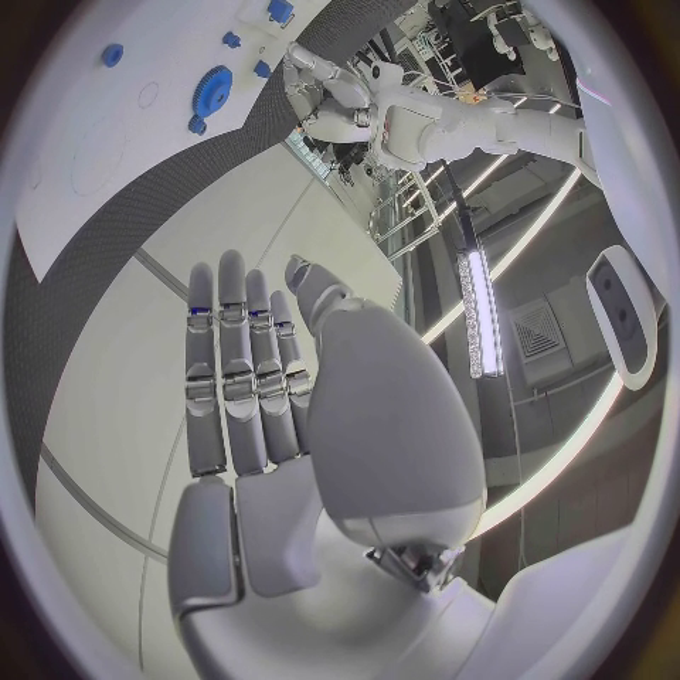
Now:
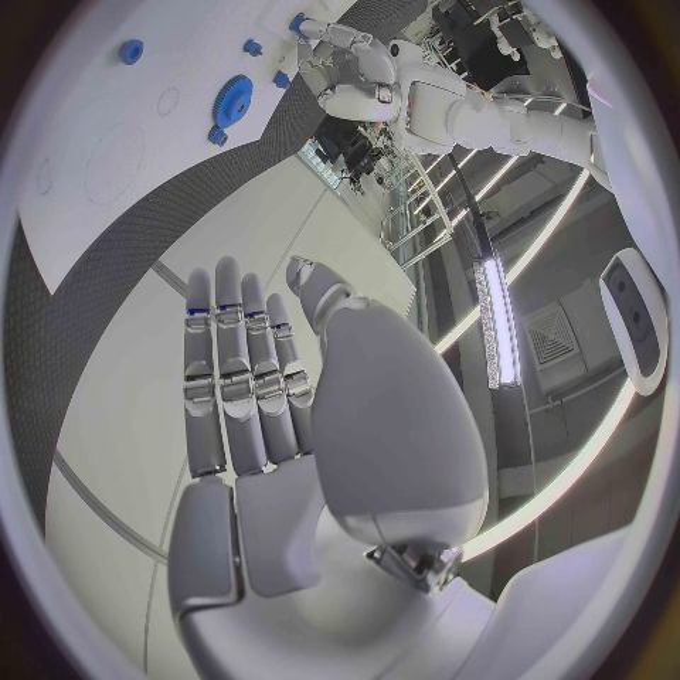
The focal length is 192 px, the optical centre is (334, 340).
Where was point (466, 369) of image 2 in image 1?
[452, 360]
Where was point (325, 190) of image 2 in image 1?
[312, 179]
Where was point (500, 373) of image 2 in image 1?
[483, 363]
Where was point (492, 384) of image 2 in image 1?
[474, 374]
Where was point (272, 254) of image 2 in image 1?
[258, 243]
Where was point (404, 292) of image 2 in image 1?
[391, 284]
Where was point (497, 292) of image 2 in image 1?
[481, 286]
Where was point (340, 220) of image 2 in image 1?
[327, 210]
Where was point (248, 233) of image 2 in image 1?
[234, 221]
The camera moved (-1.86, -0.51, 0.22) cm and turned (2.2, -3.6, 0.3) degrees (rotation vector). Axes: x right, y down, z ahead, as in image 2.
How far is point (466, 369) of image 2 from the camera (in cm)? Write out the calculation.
In image 1: (452, 360)
Lens distortion: too large to triangulate
Depth ≈ 231.6 cm
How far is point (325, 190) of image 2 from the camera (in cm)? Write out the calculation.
In image 1: (312, 179)
Lens distortion: too large to triangulate
Depth ≈ 135.4 cm
